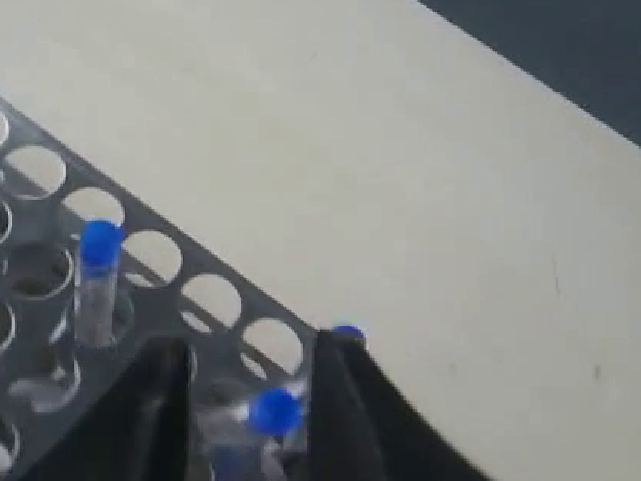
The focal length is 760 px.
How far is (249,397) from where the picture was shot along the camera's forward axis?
0.25m

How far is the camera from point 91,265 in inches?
8.68

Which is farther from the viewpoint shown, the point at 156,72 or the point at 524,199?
the point at 524,199

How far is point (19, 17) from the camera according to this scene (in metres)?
0.40

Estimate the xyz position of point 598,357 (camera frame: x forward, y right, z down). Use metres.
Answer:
(0.424, 0.146, 0.061)

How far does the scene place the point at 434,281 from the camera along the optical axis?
411 mm

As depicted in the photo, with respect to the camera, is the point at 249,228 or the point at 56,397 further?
the point at 249,228

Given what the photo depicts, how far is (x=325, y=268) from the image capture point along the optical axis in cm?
39.2

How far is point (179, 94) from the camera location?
0.41 meters

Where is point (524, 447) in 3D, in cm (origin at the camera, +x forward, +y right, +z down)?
(38.1, 9.6, 9.8)

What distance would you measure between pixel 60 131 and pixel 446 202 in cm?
21.8

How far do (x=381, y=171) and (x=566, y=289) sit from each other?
0.12 m

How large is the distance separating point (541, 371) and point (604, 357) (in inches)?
1.67

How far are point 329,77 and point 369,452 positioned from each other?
0.40 m

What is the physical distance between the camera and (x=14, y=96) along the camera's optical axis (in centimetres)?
37.7

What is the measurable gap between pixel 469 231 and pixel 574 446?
0.396 feet

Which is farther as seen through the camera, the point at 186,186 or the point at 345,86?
the point at 345,86

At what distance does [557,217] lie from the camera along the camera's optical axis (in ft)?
1.53

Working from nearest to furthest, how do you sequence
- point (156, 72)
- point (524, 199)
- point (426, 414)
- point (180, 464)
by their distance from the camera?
1. point (180, 464)
2. point (426, 414)
3. point (156, 72)
4. point (524, 199)

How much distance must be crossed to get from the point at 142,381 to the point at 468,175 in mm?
383

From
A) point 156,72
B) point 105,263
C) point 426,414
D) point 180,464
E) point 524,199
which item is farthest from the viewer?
point 524,199

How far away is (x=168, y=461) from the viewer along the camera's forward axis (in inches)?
3.74

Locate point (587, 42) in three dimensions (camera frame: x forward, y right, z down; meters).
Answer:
(0.744, 0.255, -0.191)
